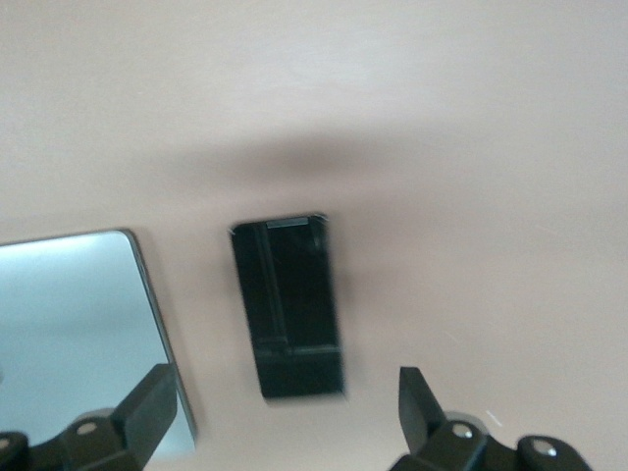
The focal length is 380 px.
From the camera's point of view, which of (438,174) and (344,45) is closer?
(344,45)

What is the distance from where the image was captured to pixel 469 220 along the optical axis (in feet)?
0.934

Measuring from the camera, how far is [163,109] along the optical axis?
26.0 cm

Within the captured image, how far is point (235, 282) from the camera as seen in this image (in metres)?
0.301

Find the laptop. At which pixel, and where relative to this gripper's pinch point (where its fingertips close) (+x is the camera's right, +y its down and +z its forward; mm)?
[78,314], offset (-177, 2, 134)

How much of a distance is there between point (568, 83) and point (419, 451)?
0.268 m

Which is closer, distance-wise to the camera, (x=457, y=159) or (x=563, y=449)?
(x=563, y=449)

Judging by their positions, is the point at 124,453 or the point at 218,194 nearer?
the point at 124,453

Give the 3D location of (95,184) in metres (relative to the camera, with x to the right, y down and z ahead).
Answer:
(-0.162, -0.038, 0.276)

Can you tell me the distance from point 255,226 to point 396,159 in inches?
4.43

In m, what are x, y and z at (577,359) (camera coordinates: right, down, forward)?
(0.224, 0.105, 0.322)

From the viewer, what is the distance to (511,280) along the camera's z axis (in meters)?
0.299

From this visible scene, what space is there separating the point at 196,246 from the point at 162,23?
6.06 inches

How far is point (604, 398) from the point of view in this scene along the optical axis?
1.098 ft

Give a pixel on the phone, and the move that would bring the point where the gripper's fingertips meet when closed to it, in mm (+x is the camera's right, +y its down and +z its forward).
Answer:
[290, 303], offset (-9, -8, 134)

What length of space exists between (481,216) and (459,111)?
3.10 inches

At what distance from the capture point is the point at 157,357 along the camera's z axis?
31.1 cm

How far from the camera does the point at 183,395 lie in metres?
0.329

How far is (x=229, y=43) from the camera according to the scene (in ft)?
0.814
